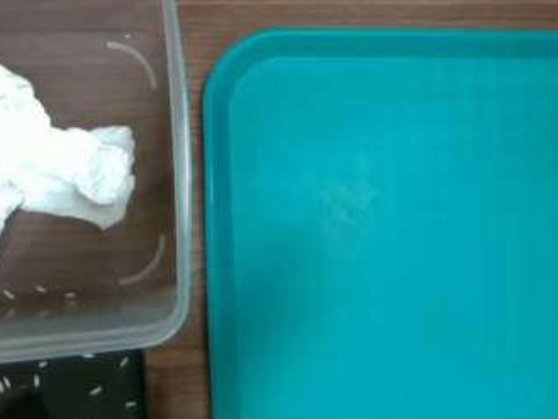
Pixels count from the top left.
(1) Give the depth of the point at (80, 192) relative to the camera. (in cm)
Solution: Looks like 32.1 cm.
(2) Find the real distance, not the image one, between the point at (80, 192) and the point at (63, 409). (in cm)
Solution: Around 13.0 cm, point to point.
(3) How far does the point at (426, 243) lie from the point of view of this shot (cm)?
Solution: Roughly 35.2 cm.
